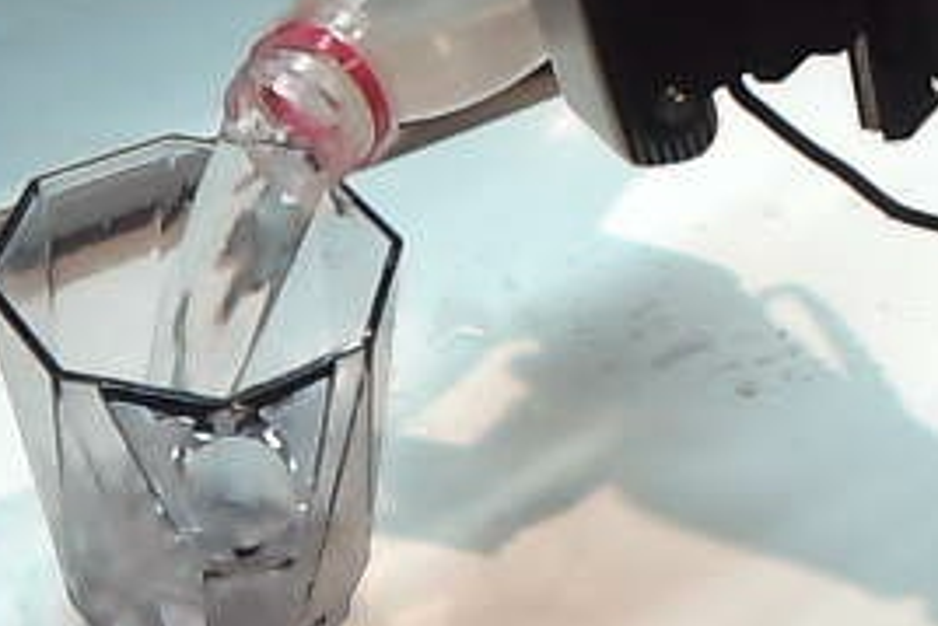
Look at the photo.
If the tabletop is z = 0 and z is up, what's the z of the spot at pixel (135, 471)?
3.6 in
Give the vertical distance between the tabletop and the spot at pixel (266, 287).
3.2 in
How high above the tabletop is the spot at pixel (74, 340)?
2.7 in
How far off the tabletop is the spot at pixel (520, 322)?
0.0 in
